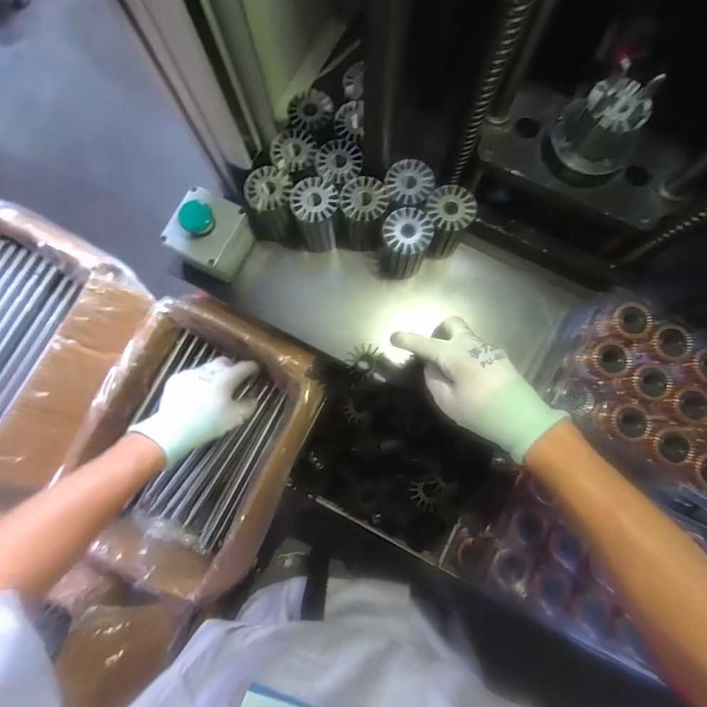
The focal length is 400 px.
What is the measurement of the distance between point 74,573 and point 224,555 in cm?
15.0

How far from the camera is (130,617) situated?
0.422 m

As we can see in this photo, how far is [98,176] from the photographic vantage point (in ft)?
4.406

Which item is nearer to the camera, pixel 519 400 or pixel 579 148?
pixel 519 400

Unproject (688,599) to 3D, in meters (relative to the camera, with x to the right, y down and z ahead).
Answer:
(0.219, 0.161, 0.263)

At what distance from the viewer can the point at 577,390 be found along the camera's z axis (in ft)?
1.382

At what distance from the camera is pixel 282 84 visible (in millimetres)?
548

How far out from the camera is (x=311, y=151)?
45.4 centimetres

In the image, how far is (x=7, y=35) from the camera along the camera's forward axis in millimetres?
1559

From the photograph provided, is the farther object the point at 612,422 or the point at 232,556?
the point at 232,556

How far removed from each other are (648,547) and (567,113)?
15.03 inches

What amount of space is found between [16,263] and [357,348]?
1.527 ft

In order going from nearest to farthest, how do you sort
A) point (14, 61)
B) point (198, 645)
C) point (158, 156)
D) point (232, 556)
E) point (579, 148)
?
point (198, 645)
point (579, 148)
point (232, 556)
point (158, 156)
point (14, 61)

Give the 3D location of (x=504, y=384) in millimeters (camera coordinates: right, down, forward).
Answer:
(132, 27, 351)

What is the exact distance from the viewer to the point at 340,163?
0.452m

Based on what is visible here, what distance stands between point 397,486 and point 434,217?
304 mm

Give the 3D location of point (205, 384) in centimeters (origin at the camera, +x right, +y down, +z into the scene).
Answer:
(-16.6, 3.5, 45.3)

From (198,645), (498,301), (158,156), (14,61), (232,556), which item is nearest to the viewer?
(198,645)

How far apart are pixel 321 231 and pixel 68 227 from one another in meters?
1.303

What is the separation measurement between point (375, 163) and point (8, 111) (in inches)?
68.68

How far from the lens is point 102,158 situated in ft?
4.418

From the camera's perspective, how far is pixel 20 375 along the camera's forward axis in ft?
1.722
